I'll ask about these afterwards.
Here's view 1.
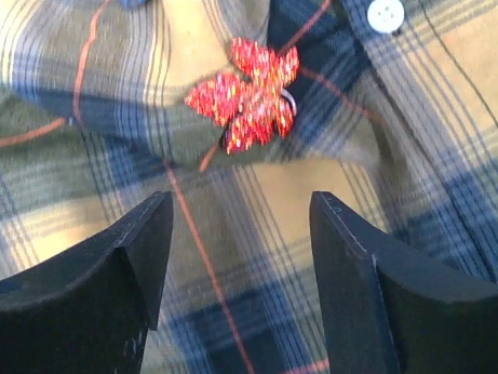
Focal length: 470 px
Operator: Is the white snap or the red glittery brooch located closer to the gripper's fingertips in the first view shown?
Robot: red glittery brooch
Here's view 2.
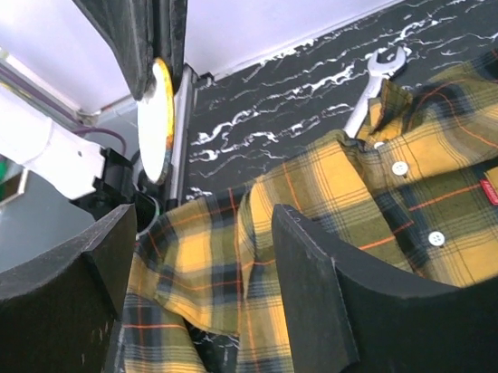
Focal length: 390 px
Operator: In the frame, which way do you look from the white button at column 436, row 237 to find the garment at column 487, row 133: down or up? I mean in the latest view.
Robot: up
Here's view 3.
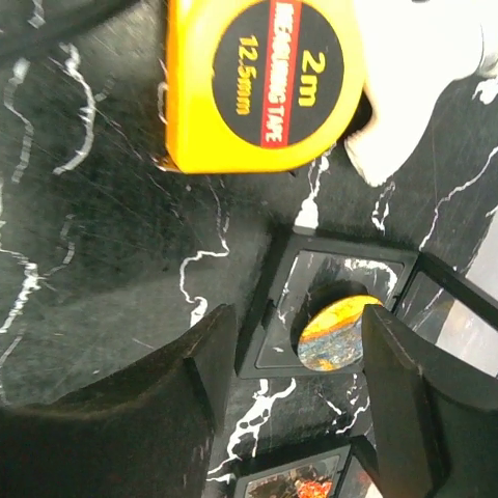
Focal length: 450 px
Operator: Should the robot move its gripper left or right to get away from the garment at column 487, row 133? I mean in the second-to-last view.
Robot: left
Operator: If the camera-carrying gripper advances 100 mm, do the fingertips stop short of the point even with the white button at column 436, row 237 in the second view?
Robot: No
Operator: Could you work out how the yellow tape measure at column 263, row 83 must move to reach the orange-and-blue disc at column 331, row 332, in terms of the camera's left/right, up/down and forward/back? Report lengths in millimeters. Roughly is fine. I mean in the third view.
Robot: right: 23, then down: 81, then forward: 75
